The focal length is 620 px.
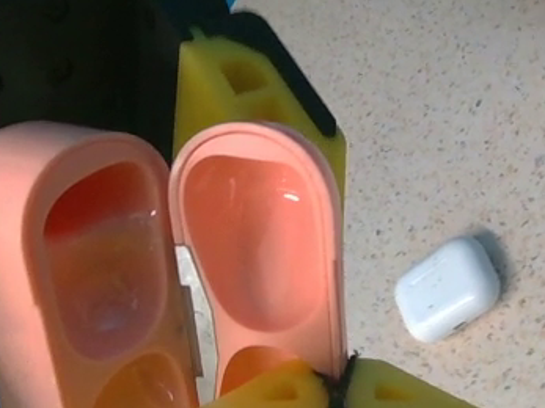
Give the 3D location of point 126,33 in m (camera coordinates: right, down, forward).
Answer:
(-0.031, -0.037, 0.135)

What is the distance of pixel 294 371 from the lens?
3.36 inches

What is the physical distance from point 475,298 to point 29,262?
0.272m

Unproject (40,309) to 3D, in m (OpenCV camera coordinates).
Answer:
(-0.029, 0.013, 0.081)

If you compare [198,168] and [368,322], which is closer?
[198,168]

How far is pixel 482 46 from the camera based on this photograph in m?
0.387

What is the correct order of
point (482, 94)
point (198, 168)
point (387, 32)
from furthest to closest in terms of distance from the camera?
point (387, 32) > point (482, 94) > point (198, 168)

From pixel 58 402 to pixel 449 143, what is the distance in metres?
0.331

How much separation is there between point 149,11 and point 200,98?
25mm

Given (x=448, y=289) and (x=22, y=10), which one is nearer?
(x=22, y=10)

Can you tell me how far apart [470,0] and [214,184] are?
1.265 ft

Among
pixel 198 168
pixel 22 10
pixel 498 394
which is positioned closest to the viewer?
pixel 198 168

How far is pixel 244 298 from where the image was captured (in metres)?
0.086

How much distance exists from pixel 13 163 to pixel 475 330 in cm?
29.2

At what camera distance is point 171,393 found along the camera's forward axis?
0.323 feet

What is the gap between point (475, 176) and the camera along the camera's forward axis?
0.357 meters

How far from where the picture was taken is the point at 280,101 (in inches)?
4.81

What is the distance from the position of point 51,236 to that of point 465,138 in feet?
1.074

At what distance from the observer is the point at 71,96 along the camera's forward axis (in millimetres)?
135

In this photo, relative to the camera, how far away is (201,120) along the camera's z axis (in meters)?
0.122

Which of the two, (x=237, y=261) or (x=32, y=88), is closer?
(x=237, y=261)

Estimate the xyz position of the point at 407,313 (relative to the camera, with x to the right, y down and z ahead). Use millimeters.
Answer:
(75, 60, 338)

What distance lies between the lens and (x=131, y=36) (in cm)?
13.5
